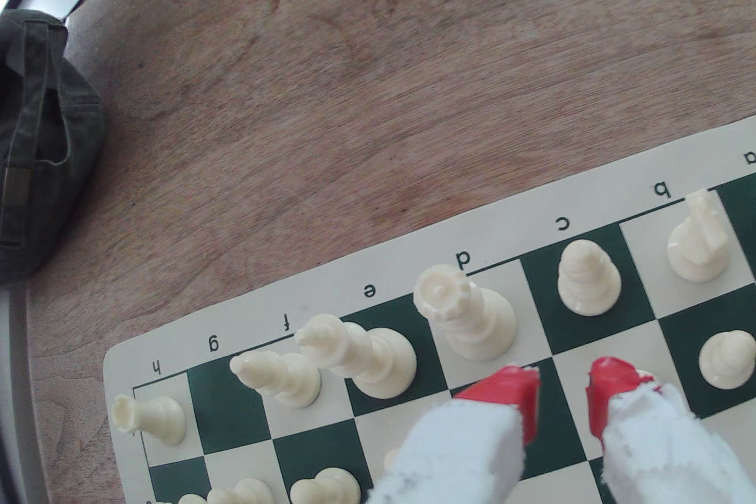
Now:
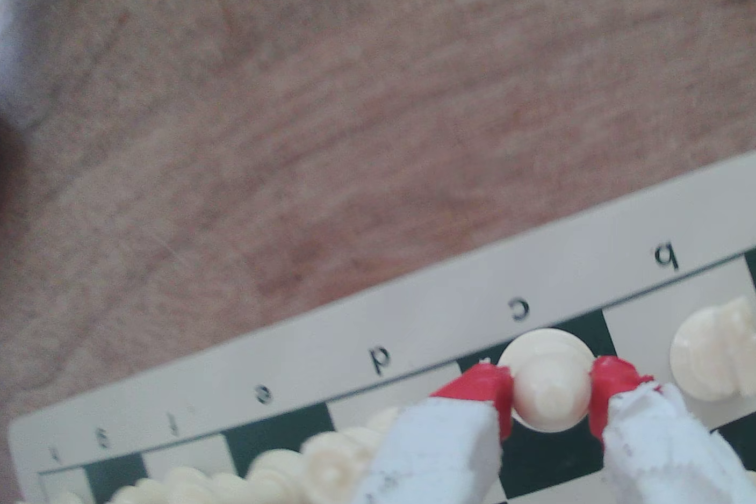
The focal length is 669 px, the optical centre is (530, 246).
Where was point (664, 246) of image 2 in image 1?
[660, 184]
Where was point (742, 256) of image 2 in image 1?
[714, 189]
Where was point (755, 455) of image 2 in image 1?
[734, 324]
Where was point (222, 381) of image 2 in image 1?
[334, 287]
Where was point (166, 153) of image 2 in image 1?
[299, 133]
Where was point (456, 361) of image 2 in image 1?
[519, 258]
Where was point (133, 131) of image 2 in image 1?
[268, 118]
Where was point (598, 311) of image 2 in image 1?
[616, 224]
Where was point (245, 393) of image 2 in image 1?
[355, 291]
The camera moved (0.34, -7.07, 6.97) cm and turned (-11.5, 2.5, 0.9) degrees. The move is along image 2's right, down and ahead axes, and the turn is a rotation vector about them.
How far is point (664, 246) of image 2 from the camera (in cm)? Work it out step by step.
Match in image 1: (660, 184)
Lens distortion: small
Corrected for the turn = (660, 184) rotated by (11.5, -2.5, -0.9) degrees = (632, 43)
Disparity in y = 43 - 246 = -203 px
Pixels from centre = 43 - 246 = -203 px
Depth = (focal length × move down - pixels from centre × move ahead) / disparity = (669 × (-7.07) - (-203) × 6.97) / (-203) = (-4729.83 - (-1414.91)) / (-203) = -3314.92 / (-203) = 16.3 cm
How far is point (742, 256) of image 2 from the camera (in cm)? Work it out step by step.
Match in image 1: (714, 189)
Lens distortion: too large to triangulate
Depth ≈ 16.0 cm
